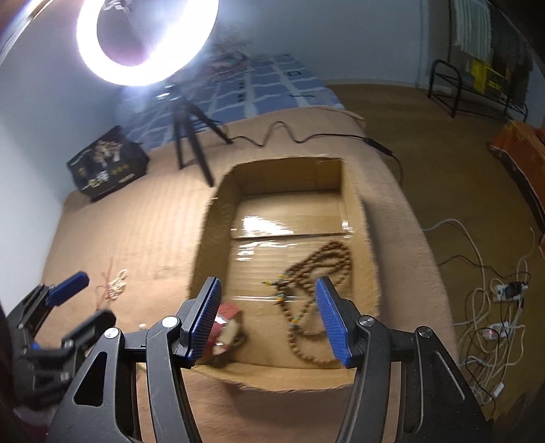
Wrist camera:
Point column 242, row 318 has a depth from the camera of 21.8 cm.
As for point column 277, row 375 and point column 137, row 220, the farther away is point column 137, row 220.
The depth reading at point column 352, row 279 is 21.6 cm.
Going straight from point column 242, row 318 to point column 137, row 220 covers 29.2 cm.
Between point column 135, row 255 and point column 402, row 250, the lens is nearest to point column 402, row 250.
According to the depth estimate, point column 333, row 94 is 51.5 cm from the camera.
